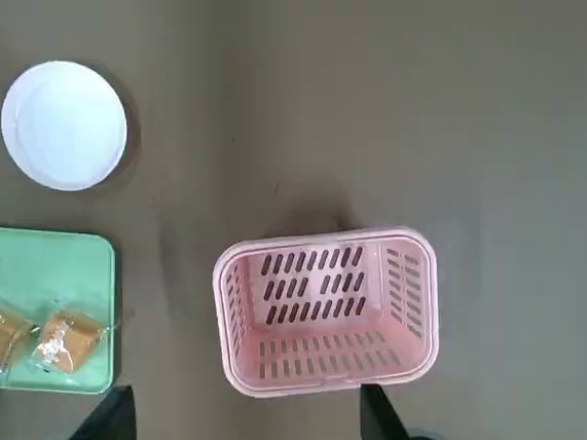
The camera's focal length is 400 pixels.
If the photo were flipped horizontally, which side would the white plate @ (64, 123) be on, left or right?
right
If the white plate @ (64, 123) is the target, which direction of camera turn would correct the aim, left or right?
left
